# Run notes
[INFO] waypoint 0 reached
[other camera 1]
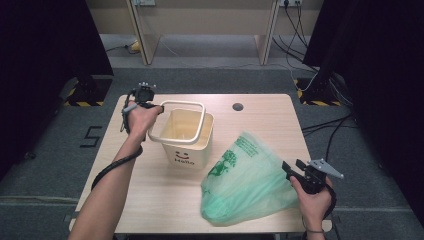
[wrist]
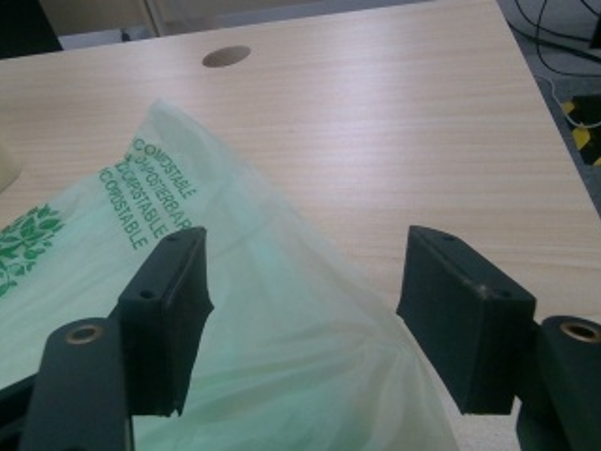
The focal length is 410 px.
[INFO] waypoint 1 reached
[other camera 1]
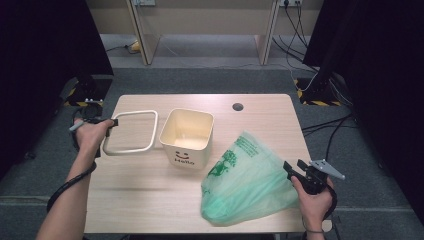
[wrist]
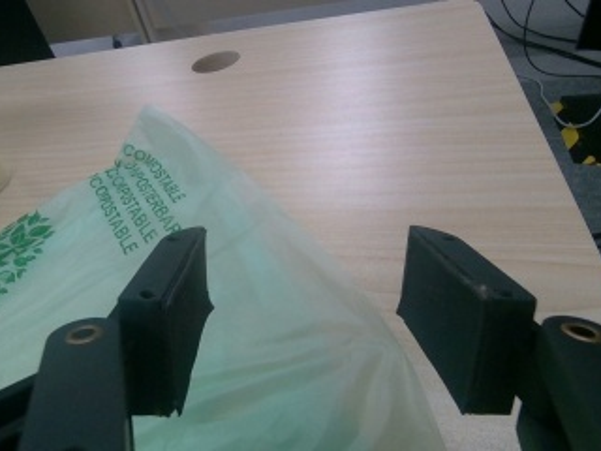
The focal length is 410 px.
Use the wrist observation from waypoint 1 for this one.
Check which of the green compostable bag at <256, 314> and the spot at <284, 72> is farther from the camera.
the spot at <284, 72>
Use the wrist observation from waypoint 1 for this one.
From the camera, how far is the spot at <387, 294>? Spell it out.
eighteen centimetres
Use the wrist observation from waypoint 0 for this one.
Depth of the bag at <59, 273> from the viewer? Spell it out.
twenty-one centimetres
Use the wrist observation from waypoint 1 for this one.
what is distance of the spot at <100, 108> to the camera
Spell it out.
thirty-seven centimetres
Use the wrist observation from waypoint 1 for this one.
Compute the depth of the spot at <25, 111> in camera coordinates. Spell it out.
forty centimetres
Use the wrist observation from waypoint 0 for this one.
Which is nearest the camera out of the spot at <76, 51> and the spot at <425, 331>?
the spot at <425, 331>
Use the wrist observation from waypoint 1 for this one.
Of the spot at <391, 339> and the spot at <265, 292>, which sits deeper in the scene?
the spot at <265, 292>
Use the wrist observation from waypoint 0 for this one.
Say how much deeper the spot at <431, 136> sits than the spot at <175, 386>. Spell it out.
eighteen centimetres
